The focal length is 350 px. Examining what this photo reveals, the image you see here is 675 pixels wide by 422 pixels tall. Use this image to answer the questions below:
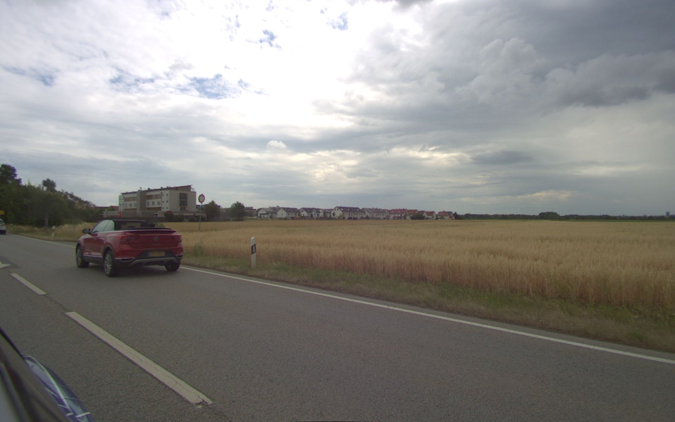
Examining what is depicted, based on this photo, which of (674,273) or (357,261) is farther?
(357,261)

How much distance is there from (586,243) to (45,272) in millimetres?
15848

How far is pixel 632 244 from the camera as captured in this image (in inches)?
385

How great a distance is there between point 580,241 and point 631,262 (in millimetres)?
4344

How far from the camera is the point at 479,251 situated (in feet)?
29.7

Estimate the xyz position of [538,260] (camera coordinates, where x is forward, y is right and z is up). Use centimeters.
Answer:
(802, 472, -113)

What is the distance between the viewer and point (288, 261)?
11348 mm

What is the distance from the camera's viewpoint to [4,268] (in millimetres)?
10626

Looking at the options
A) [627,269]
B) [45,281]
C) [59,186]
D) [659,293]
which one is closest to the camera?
[659,293]

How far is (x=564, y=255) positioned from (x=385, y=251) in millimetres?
4339

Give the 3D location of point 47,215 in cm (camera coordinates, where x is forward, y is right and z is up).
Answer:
(3756, -3048, -61)

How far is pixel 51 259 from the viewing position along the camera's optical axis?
13.4 m

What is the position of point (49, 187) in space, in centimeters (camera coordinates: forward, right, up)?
(3383, -2727, 210)

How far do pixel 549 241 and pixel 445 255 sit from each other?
523 cm

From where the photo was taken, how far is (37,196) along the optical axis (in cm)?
3664

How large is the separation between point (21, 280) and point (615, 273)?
1232 cm

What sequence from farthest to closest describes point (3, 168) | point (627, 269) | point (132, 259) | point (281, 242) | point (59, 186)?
point (3, 168) > point (59, 186) > point (281, 242) > point (132, 259) > point (627, 269)

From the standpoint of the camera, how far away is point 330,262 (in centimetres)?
979

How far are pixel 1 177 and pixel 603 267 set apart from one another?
90811mm

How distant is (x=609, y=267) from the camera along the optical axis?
702 centimetres

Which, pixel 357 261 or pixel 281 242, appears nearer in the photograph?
pixel 357 261

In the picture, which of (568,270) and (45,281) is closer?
(568,270)

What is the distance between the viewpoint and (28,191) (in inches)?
1594
